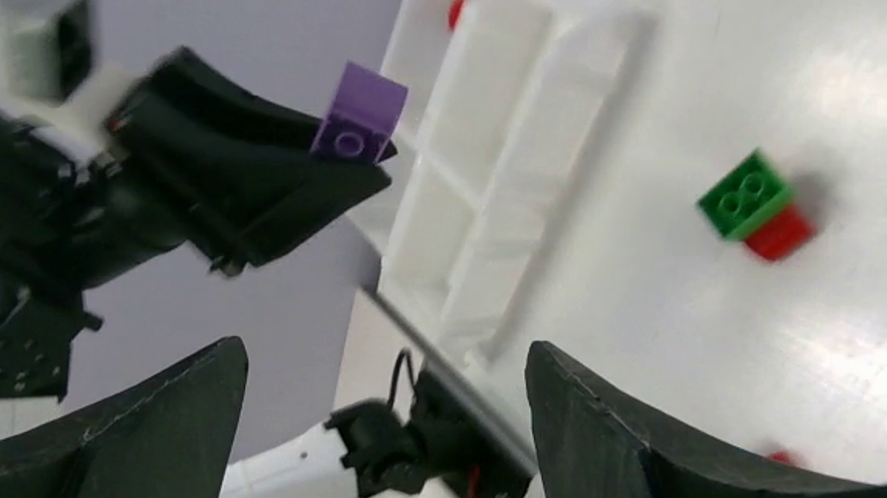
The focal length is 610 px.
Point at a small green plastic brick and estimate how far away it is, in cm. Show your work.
Pixel: (752, 195)
Edge pixels: (725, 176), (765, 223)
Size in the image = √((765 − 725)² + (223 − 176)²) = 62 px
Physical size ≈ 3.6 cm
Distance from the camera = focal length × physical size / size in the image = 610 × 3.6 / 62 = 35.4 cm
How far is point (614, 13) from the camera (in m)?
0.44
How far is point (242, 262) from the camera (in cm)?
30.9
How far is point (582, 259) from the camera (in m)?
0.51
